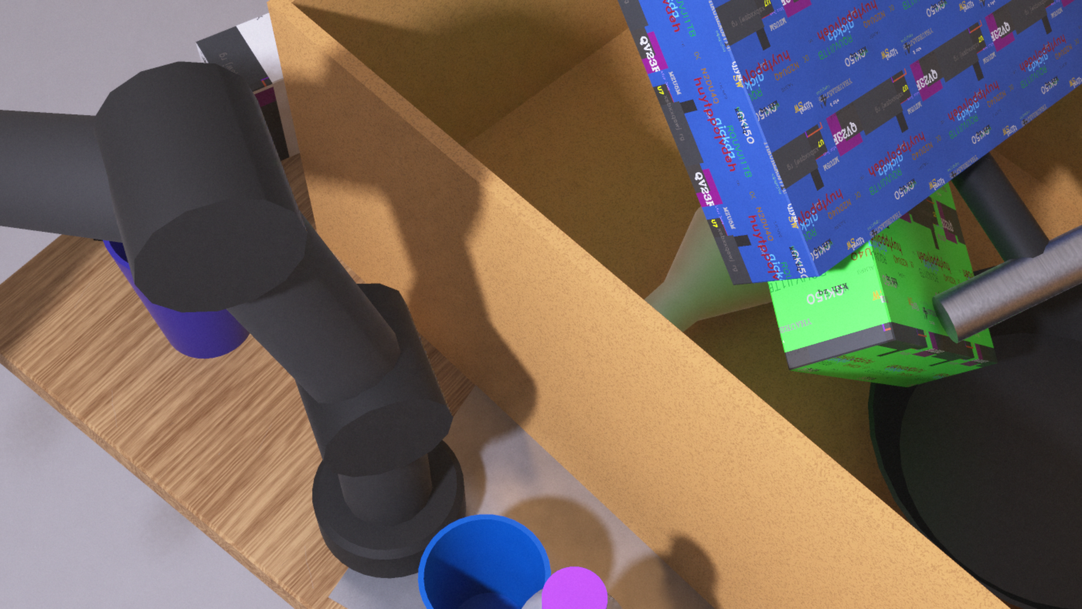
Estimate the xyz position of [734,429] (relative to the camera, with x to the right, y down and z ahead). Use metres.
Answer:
(0.090, 0.058, 0.664)

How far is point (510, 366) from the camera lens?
83.7 cm

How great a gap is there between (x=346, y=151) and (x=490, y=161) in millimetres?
188

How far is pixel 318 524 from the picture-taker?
0.825 meters

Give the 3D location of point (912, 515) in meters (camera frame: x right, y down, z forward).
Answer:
(0.210, 0.119, 0.812)

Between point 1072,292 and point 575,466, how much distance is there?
13.15 inches

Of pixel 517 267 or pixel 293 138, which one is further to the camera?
pixel 293 138

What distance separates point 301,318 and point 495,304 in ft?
0.641

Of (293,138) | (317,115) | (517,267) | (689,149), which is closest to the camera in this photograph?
(689,149)

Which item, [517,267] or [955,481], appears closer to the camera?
[517,267]

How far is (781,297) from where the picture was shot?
28.09 inches

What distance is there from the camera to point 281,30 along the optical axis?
79.1 centimetres

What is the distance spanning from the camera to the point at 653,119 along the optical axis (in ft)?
3.348

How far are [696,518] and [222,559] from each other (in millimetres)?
1128

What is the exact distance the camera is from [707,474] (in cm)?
71.7

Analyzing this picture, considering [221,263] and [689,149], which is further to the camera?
[689,149]

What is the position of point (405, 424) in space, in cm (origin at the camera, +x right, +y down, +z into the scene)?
(-6.6, 5.9, 70.1)

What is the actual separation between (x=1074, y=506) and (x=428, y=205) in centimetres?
42.2

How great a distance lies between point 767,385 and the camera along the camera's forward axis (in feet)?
2.955

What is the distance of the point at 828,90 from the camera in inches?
26.72

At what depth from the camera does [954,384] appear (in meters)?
0.897

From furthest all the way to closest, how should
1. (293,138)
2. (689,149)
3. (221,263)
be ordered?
(293,138) > (689,149) > (221,263)

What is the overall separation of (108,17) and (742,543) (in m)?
1.818
